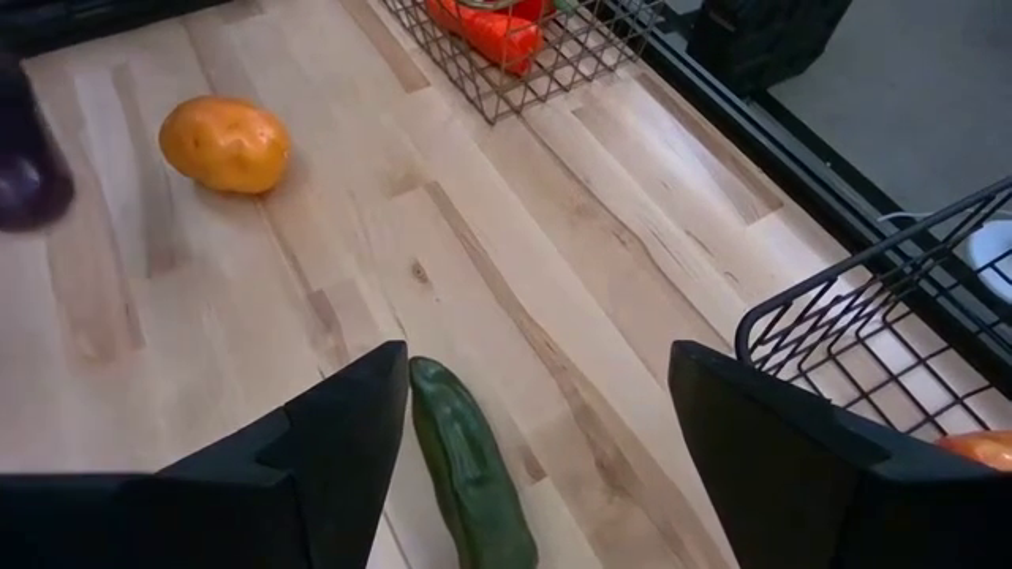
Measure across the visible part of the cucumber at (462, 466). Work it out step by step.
Physical size ≈ 3.9 cm
Endpoints: (431, 478), (500, 453)
Size in the image = √((500 − 431)² + (478 − 453)²) = 73 px
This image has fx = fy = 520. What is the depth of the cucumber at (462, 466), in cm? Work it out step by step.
Distance = focal length × physical size / size in the image = 520 × 3.9 / 73 = 27.8 cm
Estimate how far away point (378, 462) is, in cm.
8.7
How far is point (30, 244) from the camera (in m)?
0.353
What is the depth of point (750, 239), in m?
0.371
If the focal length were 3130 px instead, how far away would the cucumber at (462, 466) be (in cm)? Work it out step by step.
Distance = focal length × physical size / size in the image = 3130 × 3.9 / 73 = 167.2 cm
